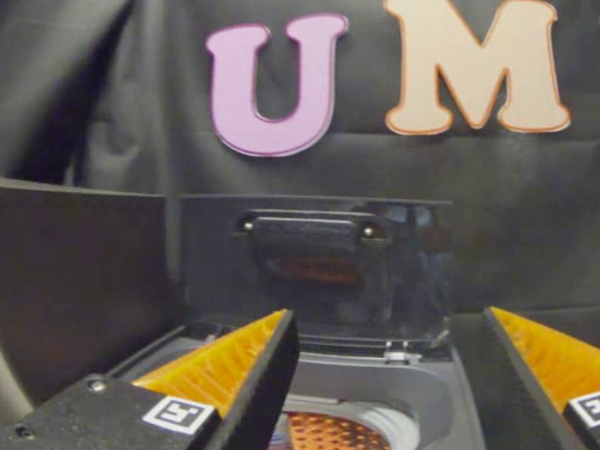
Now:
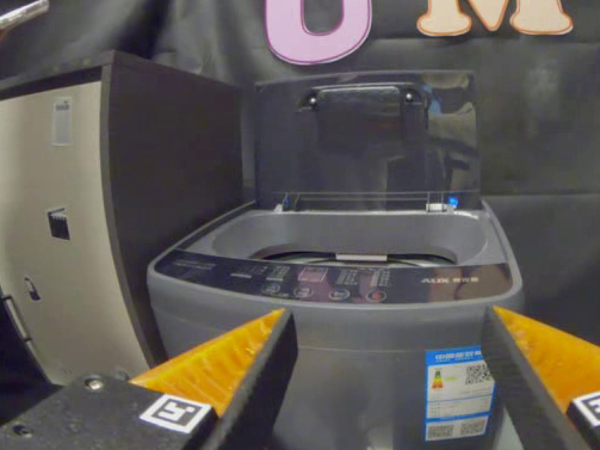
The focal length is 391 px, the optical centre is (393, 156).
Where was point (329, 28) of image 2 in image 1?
[284, 113]
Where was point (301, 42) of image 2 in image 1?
[250, 128]
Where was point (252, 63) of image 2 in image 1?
[196, 147]
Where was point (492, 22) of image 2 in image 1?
[476, 117]
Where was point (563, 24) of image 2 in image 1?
[559, 119]
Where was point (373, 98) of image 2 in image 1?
[323, 234]
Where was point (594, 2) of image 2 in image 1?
[595, 89]
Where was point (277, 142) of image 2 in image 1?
[207, 268]
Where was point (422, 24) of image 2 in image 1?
[393, 119]
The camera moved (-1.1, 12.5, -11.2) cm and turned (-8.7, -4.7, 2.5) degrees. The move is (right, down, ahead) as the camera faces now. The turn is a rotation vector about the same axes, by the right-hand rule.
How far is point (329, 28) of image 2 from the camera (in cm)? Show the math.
Same point in image 1: (284, 113)
Lens distortion: too large to triangulate
Estimated depth: about 77.5 cm
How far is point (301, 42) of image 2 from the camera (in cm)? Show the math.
Same point in image 1: (250, 128)
Lens distortion: too large to triangulate
Estimated depth: about 78.1 cm
